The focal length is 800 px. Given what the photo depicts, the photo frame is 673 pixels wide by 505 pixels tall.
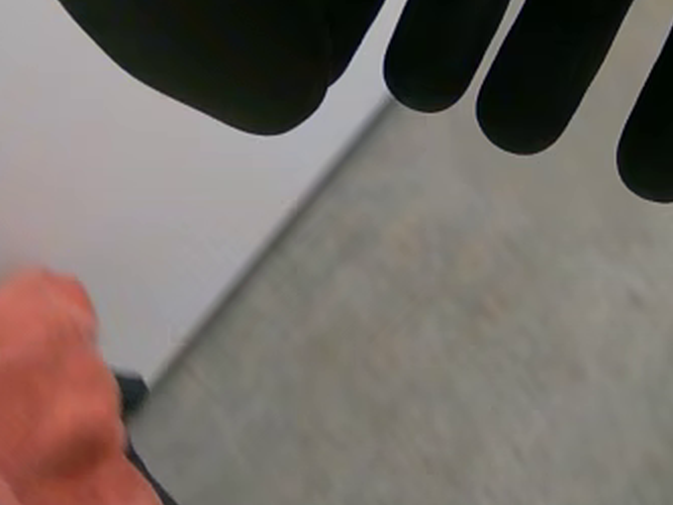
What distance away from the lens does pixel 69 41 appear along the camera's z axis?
0.758 meters

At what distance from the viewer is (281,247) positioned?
1006mm

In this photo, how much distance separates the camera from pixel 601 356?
0.695 m

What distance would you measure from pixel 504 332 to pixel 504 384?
53 millimetres

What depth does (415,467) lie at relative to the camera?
0.758 metres

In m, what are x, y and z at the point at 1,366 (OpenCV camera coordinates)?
(-0.232, 0.078, 0.588)

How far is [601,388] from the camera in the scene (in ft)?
2.243

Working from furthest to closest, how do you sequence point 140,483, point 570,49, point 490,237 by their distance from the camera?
point 490,237, point 140,483, point 570,49

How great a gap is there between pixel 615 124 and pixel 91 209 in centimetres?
56.1

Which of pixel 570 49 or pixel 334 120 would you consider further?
pixel 334 120

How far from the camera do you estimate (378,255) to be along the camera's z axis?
0.906 m

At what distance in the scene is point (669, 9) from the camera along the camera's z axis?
822 millimetres

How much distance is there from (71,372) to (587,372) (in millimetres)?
424

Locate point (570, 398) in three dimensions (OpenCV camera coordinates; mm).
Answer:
(206, 128, 696)

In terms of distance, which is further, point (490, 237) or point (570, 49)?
point (490, 237)

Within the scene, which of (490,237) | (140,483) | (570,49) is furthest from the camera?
(490,237)

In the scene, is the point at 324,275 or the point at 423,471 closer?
the point at 423,471

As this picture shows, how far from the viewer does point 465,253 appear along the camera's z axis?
2.741 ft

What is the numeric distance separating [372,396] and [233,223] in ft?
0.933

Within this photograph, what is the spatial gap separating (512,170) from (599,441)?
1.014 ft

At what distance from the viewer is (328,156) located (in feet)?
3.273

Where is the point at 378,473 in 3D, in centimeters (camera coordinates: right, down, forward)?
(4.2, 20.9, 77.8)

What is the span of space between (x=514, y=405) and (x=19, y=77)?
1.786 ft
